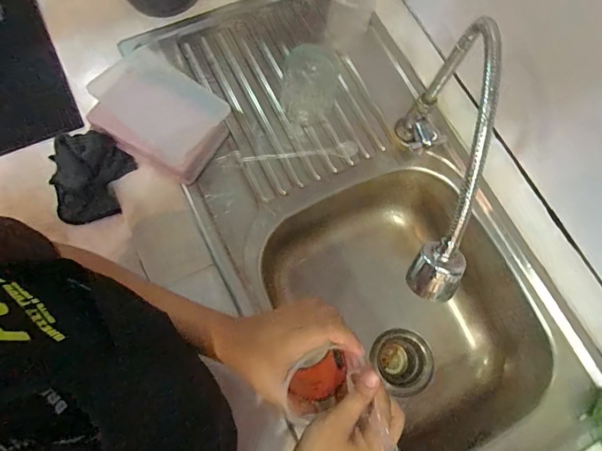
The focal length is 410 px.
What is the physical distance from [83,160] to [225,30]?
1.066 ft

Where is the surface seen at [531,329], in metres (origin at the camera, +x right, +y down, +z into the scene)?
(0.352, 0.159, 0.632)

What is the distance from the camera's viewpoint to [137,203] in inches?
23.98

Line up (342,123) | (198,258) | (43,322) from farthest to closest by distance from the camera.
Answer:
(342,123) → (198,258) → (43,322)

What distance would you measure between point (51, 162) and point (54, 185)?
0.125 feet

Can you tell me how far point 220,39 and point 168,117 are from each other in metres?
0.187

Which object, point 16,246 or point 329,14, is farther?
point 329,14

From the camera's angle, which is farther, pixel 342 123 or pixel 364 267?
pixel 364 267

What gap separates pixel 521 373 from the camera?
62.3cm

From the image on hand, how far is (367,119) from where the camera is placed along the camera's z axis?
0.674 m

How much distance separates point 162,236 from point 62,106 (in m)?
0.438

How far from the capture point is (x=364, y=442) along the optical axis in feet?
1.244

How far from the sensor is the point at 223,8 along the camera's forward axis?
729 mm

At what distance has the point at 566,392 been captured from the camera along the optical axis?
0.570 meters

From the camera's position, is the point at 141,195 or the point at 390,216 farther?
the point at 390,216

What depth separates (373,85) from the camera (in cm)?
73.5

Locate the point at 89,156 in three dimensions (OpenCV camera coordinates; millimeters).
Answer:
(-308, -100, 602)

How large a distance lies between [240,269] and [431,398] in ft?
1.310

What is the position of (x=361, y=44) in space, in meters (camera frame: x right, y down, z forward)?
(0.105, -0.318, 0.724)

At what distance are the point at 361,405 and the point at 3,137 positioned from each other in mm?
843

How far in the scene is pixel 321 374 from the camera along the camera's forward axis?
0.464 m

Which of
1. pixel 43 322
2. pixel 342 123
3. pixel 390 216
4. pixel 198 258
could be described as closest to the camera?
pixel 43 322

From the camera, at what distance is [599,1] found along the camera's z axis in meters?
0.576
